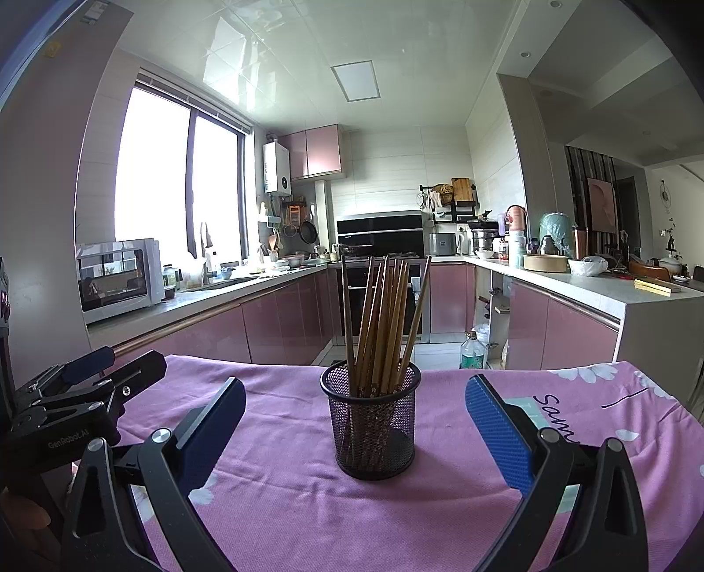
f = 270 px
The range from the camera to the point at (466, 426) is 272 millimetres.
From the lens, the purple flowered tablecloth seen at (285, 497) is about 192 millimetres away.
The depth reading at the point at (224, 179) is 1983 millimetres.
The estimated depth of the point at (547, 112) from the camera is 1806 millimetres.
